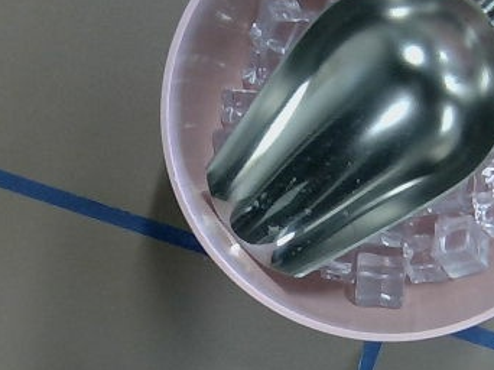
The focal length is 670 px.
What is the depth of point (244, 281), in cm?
29.5
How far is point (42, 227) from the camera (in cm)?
38.9
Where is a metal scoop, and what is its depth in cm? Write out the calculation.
Position in the image: (386, 103)
Edges: (323, 12), (491, 147)
Span in pixels = √((491 - 323)² + (147 - 12)²) = 216 px
True span ≈ 9.5 cm
Distance = focal length × true span / span in pixels = 670 × 9.5 / 216 = 29.5 cm
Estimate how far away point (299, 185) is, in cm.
31.6
